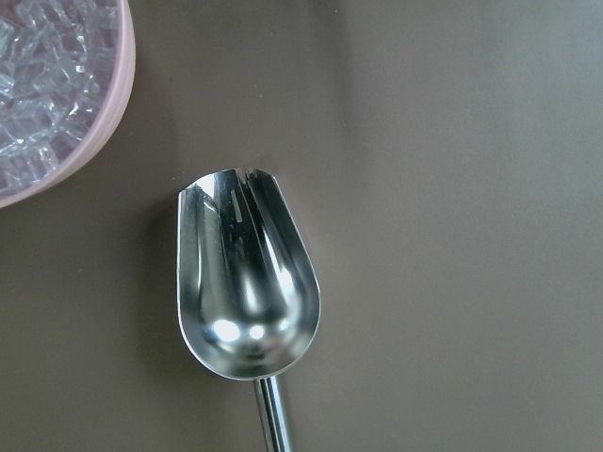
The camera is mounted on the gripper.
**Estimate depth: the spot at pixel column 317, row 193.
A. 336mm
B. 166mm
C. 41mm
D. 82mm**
A

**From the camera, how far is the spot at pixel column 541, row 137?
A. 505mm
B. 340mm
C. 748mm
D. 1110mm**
B

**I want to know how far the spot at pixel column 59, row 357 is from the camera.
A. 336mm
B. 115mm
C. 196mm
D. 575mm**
A

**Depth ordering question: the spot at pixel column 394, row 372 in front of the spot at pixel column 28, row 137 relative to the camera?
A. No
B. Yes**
A

